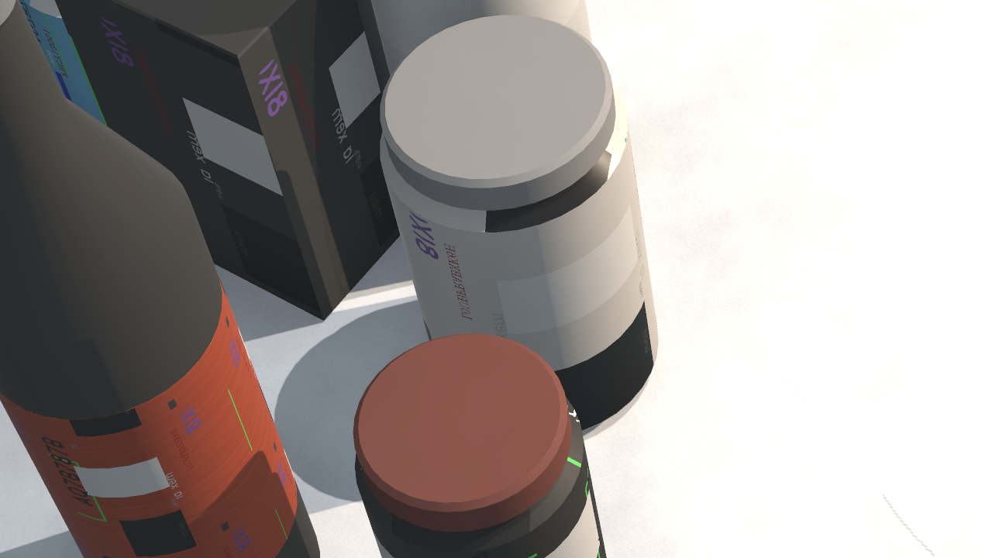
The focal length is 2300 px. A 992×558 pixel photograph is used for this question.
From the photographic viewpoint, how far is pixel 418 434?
699mm

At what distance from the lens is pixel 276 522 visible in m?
0.765

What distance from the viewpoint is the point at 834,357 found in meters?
0.840

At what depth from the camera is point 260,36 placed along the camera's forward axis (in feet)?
2.549

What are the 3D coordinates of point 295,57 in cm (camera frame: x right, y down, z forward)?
(-6.9, -7.7, 79.9)

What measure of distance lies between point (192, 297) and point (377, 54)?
259 millimetres

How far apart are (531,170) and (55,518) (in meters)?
0.243

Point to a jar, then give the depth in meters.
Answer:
(474, 456), 0.691 meters

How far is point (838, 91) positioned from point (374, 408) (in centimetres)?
29.9

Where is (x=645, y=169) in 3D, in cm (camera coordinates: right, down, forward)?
(5.9, -4.3, 91.0)

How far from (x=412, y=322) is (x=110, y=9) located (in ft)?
0.552

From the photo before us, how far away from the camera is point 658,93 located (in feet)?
3.065

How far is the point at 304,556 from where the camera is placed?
31.29 inches

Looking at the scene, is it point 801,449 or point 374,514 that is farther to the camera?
point 801,449

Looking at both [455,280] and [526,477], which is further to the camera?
[455,280]

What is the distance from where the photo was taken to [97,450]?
2.273 feet

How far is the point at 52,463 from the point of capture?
70.8 cm

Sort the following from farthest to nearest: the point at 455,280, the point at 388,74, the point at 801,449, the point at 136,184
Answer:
the point at 388,74 > the point at 801,449 > the point at 455,280 > the point at 136,184
